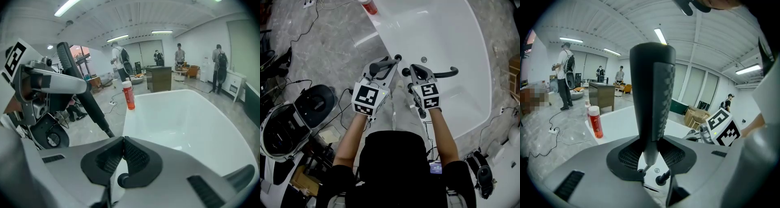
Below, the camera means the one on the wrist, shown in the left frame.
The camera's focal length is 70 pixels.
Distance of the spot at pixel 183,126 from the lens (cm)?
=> 70.2 centimeters
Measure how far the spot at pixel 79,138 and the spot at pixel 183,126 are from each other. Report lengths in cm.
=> 171.2 centimeters
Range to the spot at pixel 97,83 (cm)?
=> 323.3 centimeters
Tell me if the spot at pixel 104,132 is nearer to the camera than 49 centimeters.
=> Nope
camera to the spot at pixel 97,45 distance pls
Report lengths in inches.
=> 136.3 inches
